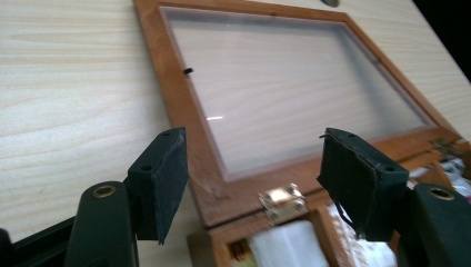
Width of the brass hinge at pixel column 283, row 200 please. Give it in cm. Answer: 1.7 cm
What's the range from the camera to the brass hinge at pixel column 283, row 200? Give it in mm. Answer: 126 mm
